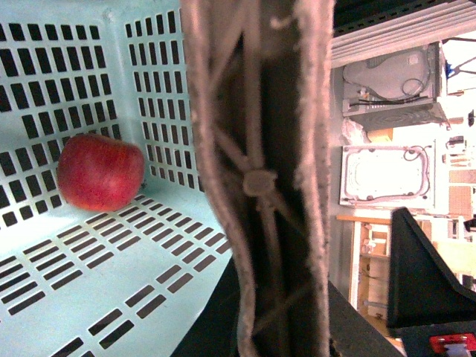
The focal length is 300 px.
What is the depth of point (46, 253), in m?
0.273
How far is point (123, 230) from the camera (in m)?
0.301
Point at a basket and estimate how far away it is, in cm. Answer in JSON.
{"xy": [117, 282], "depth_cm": 24.3}
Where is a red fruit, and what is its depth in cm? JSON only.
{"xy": [100, 167], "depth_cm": 26.2}
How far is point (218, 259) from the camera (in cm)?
26.5
